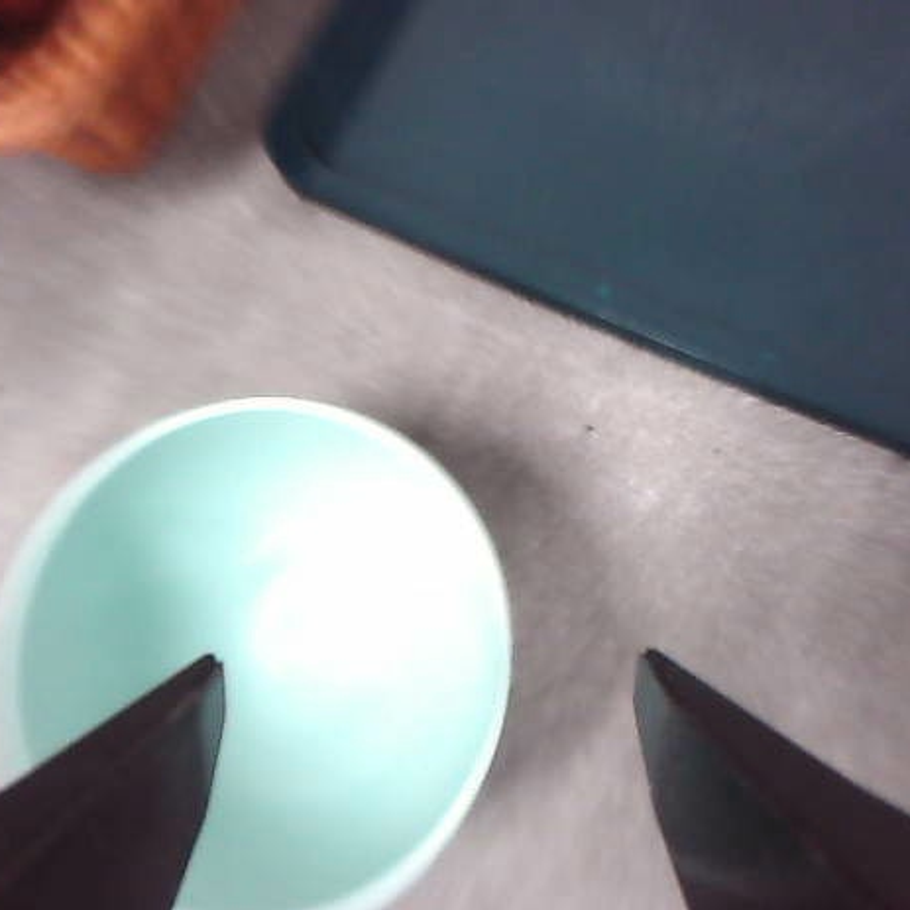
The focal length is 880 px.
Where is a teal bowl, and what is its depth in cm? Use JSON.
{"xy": [276, 535], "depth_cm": 25.4}
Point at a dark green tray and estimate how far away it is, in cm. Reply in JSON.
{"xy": [787, 195], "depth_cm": 25.2}
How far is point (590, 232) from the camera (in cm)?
26.2
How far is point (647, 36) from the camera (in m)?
0.275
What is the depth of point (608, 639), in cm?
23.3
